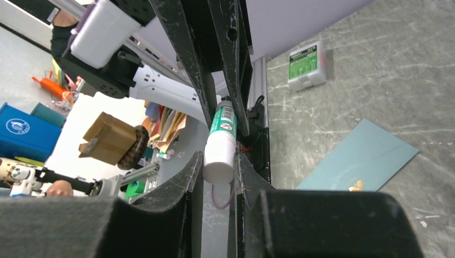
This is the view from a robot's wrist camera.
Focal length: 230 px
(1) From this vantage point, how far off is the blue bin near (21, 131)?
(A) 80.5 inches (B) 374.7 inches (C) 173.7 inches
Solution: (A)
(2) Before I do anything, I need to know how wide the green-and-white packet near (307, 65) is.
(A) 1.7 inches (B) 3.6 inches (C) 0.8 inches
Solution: (B)
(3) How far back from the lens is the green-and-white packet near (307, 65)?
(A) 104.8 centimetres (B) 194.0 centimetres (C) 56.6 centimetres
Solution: (C)
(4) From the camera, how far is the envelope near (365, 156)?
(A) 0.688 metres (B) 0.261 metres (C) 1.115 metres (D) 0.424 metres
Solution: (D)
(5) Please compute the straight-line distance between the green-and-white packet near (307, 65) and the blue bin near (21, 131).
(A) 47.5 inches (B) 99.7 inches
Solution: (B)
